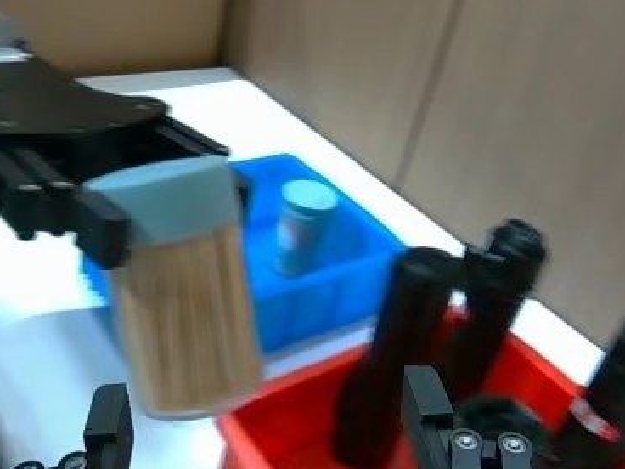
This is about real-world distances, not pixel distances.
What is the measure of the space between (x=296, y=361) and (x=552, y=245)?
283 millimetres

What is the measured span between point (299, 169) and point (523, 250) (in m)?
0.265

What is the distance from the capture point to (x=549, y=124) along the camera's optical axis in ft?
2.069

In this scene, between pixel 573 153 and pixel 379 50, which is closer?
pixel 573 153

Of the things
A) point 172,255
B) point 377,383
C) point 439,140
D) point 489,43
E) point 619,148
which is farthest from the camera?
point 439,140

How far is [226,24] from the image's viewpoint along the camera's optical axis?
3.198ft

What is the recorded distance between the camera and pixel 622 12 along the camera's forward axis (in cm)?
55.8

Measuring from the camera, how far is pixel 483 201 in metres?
0.707

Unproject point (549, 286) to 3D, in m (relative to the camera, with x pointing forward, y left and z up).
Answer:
(0.671, -0.227, -0.049)

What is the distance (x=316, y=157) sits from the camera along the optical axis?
32.47 inches

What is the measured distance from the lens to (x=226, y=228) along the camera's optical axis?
21.8 cm

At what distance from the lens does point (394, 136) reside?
77.9cm

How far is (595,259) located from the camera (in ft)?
2.060

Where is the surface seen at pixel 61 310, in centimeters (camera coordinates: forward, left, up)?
(52.0, 19.9, -6.0)

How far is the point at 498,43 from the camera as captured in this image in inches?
25.61

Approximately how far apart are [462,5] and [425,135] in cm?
14.3

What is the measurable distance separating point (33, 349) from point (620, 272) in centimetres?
49.5

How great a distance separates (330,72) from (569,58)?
0.315 m

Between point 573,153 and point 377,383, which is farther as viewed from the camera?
point 573,153

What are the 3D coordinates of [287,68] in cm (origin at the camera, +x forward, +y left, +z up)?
(89.4, 3.4, 22.5)

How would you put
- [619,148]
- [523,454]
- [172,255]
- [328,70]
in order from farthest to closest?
[328,70], [619,148], [172,255], [523,454]

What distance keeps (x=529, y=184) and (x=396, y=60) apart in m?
0.206
